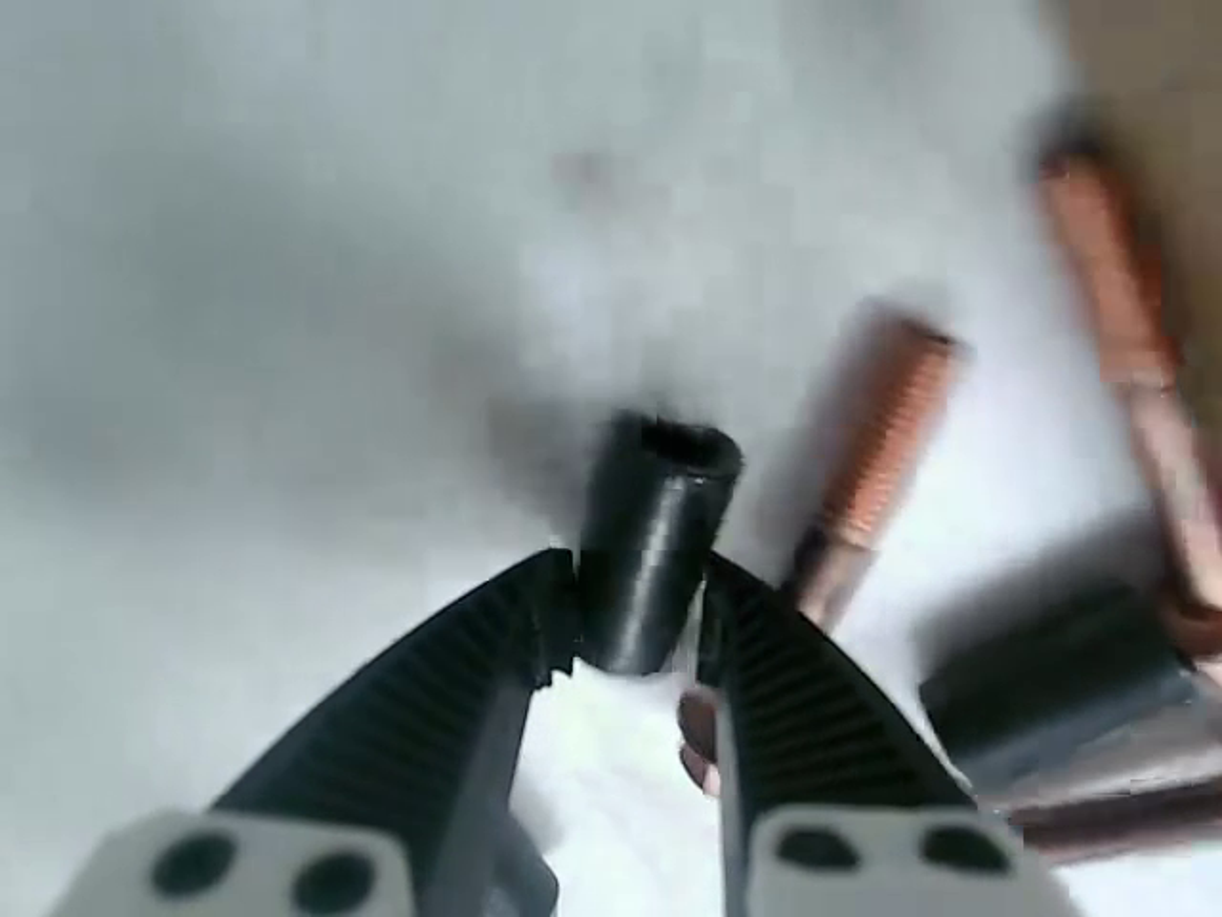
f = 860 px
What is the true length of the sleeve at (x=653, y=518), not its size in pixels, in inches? 1.5 inches
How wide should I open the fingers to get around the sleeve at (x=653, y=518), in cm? 1.8 centimeters
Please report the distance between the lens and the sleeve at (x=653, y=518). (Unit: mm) 111 millimeters
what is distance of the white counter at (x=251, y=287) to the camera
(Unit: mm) 111 millimeters
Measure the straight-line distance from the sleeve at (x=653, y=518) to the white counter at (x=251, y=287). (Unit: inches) 2.3 inches
